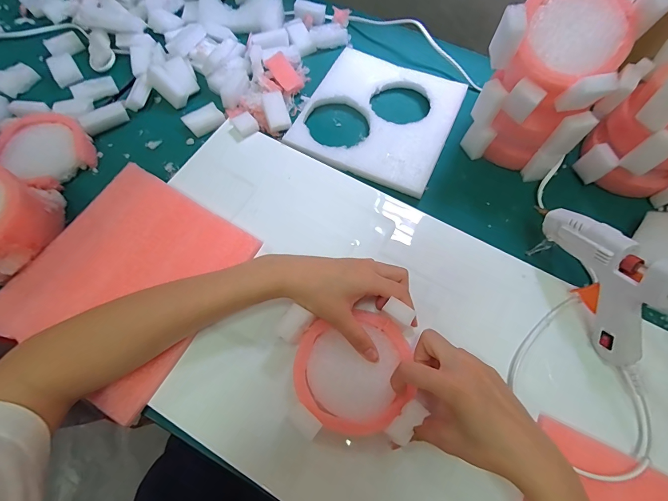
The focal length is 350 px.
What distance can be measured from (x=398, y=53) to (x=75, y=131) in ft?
1.423

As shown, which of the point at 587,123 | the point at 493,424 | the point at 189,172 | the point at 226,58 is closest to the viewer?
the point at 493,424

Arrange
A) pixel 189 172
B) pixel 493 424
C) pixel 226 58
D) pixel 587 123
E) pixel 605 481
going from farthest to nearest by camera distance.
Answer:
pixel 226 58 → pixel 189 172 → pixel 587 123 → pixel 605 481 → pixel 493 424

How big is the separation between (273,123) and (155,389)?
1.010 ft

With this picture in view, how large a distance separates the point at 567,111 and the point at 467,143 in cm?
10.4

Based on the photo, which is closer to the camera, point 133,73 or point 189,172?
point 189,172

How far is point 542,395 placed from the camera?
0.308 m

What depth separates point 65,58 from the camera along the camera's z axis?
1.522 feet

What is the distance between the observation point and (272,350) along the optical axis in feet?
1.050

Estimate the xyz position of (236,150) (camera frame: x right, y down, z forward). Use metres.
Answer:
(-0.114, -0.117, 0.410)

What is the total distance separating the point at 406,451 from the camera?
297 mm

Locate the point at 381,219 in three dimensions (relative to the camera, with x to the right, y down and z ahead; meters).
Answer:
(0.052, -0.034, 0.380)

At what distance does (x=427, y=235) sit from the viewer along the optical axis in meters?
0.372

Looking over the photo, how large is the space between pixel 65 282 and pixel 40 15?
17.32 inches

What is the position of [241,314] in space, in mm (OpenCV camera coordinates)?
(-88, 61, 332)

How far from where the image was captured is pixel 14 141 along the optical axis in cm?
39.1

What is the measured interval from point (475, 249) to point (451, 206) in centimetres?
6.3

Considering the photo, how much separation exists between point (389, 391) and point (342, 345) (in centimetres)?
5.4

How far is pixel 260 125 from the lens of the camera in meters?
0.426

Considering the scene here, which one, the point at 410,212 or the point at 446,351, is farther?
the point at 410,212

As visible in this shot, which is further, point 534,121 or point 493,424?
point 534,121

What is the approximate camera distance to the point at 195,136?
0.427 metres

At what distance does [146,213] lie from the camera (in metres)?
0.356
